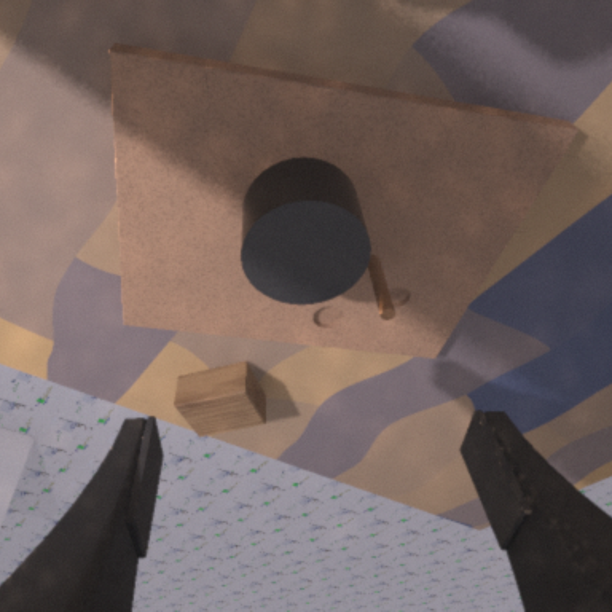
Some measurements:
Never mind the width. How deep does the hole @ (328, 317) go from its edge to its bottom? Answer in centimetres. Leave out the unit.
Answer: 0.3
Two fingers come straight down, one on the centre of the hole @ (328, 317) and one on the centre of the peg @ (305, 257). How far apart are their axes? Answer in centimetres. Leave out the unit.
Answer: 6.1
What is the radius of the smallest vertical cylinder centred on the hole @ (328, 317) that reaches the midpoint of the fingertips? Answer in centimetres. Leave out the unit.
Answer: 5.9
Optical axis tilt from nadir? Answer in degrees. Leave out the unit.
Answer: 44
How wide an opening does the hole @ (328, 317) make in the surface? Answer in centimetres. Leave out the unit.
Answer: 1.5
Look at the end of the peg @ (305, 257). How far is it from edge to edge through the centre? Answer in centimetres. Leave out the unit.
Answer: 4.5
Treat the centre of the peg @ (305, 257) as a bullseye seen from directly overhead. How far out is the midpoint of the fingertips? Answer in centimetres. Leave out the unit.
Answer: 0.4
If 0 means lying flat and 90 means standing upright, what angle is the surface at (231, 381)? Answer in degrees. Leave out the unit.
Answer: 90
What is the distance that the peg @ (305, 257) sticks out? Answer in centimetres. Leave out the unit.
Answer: 3.0
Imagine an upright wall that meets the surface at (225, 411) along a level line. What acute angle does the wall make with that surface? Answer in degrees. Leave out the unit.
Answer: 90
